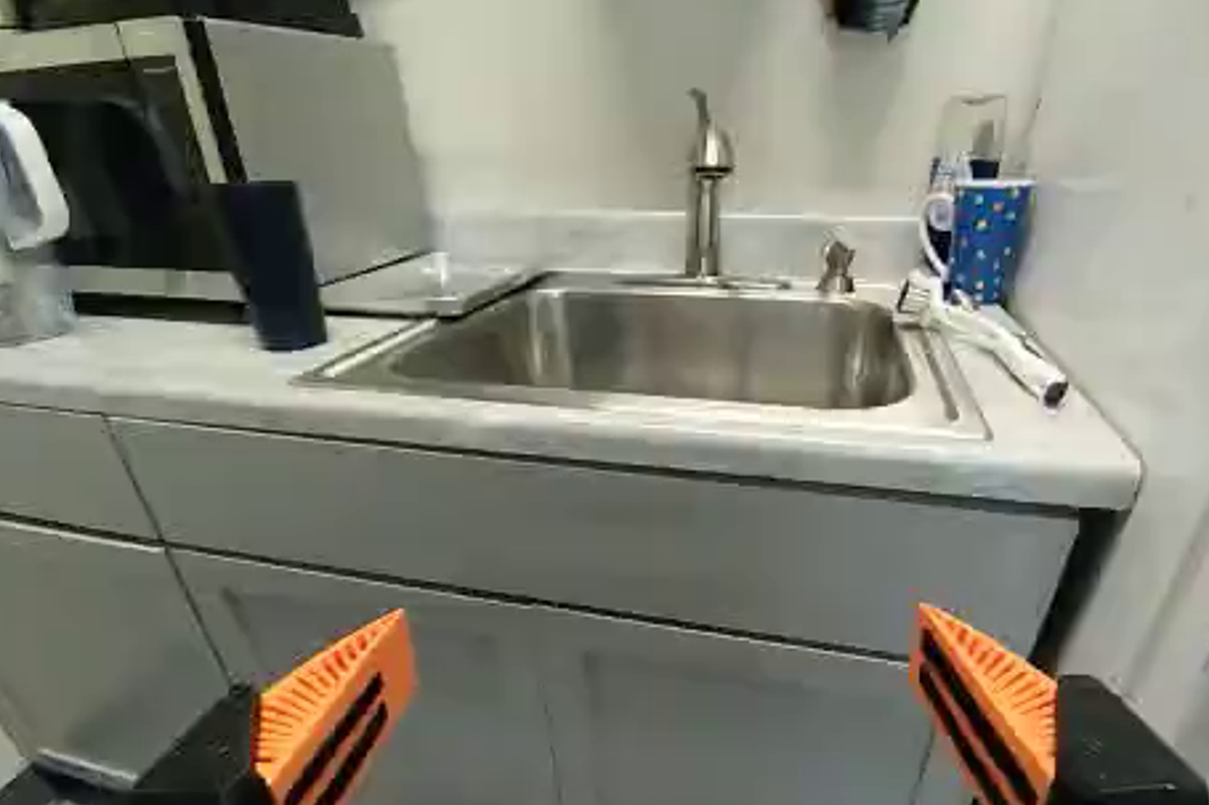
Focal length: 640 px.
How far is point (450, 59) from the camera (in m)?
0.99
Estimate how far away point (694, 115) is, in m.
0.95
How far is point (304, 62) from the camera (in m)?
0.78
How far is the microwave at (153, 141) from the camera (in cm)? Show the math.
Actual size ≈ 30.0 cm
Edges: (142, 20), (169, 295)
Apparent size = √((169 - 142)² + (295 - 20)²) = 276 px
Depth = focal length × actual size / apparent size = 640 × 30.0 / 276 = 69.6 cm
